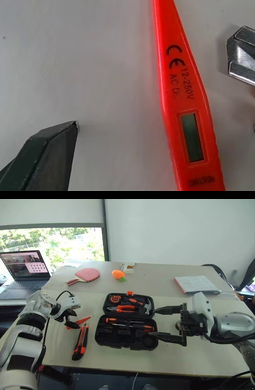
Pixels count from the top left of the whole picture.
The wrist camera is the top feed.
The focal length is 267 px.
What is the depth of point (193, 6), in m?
0.099
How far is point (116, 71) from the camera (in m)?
0.101
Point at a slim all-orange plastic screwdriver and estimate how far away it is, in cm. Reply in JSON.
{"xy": [189, 125], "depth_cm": 9.3}
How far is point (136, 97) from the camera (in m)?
0.101
